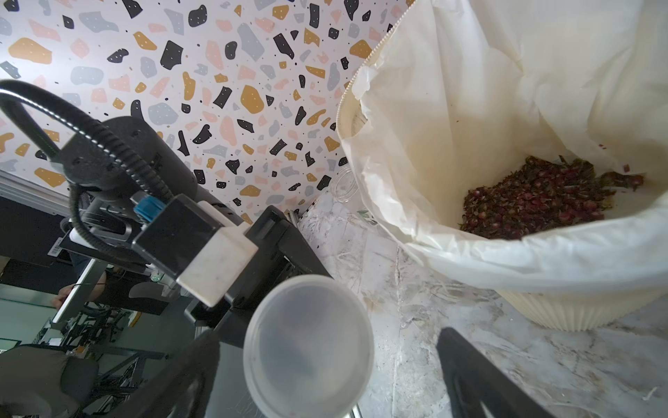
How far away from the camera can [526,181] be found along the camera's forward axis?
0.345m

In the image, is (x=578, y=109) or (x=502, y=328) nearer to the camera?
(x=578, y=109)

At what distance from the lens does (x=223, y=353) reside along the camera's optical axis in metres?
0.710

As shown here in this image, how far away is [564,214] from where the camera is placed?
0.988 feet

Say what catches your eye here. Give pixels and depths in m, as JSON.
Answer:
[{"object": "bagged bin", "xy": [578, 311], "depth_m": 0.200}]

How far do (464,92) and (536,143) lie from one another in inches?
5.69

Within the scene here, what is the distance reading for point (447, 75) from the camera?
0.859 ft

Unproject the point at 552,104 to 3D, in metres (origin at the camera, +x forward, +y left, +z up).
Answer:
(0.274, -0.263, 0.113)

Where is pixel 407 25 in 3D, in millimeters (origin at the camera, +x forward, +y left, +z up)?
(229, -76, 165)

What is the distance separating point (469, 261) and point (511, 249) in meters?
0.015

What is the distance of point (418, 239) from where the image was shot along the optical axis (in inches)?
4.50

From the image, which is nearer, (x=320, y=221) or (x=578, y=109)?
(x=578, y=109)

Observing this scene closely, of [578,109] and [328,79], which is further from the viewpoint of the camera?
[328,79]

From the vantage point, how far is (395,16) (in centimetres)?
62.2

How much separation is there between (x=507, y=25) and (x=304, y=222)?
60.3 centimetres

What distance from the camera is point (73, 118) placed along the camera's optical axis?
112 mm

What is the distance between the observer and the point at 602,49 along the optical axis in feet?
0.697

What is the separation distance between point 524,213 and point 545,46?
0.192 metres
